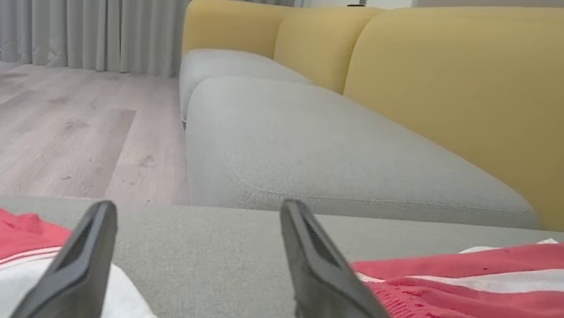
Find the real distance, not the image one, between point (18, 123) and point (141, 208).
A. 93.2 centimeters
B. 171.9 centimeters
B
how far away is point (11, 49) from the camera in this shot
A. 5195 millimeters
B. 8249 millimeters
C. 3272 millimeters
C
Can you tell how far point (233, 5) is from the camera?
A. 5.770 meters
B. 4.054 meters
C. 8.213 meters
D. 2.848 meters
D
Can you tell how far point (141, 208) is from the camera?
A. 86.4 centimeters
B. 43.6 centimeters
B
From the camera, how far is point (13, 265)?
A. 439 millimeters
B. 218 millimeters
B
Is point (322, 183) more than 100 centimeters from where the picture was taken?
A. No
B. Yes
A
